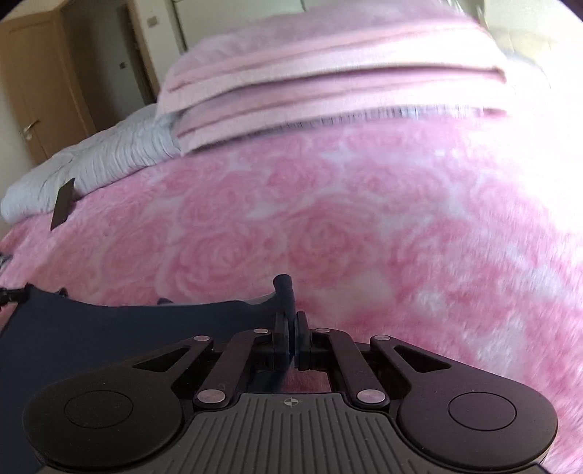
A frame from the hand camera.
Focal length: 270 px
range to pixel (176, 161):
501 mm
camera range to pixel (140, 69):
1803 mm
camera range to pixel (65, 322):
192 mm
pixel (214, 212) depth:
320 mm
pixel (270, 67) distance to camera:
398 mm
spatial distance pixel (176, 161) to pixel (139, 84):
2330 mm
